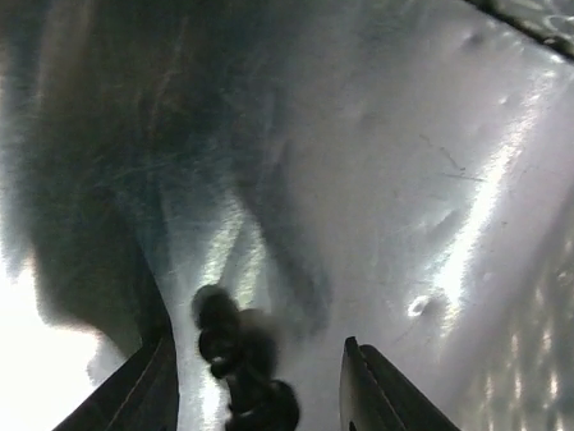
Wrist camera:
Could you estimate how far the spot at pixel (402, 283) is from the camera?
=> approx. 10.6 cm
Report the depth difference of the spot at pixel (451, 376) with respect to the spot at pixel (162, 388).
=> approx. 3.8 cm
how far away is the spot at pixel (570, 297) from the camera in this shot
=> approx. 12.2 cm
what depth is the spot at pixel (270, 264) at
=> approx. 9.5 cm
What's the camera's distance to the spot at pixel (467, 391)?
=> approx. 12.5 cm
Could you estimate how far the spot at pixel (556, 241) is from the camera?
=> approx. 11.3 cm
